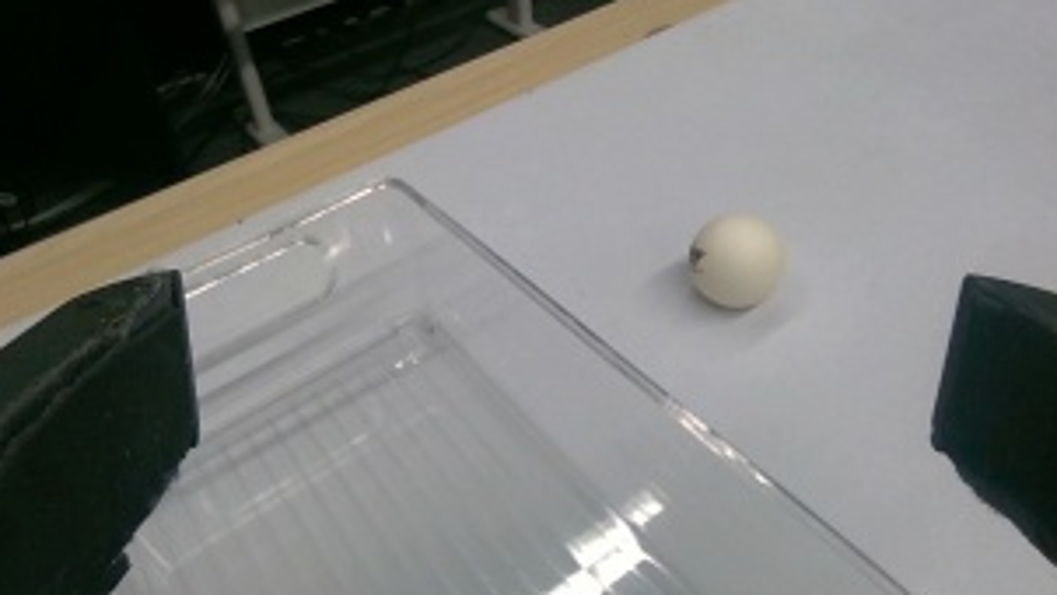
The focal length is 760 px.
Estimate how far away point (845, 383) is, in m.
0.308
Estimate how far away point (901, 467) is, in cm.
27.8
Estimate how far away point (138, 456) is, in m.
0.074
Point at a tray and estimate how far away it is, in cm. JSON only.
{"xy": [453, 502], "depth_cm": 28.4}
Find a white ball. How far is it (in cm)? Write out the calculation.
Position in the image: (736, 257)
Endpoints: (691, 260), (782, 260)
Size in the image = 782 − 691 = 91 px
Real size ≈ 3.8 cm
Distance = focal length × real size ÷ size in the image = 760 × 3.8 ÷ 91 = 31.7 cm
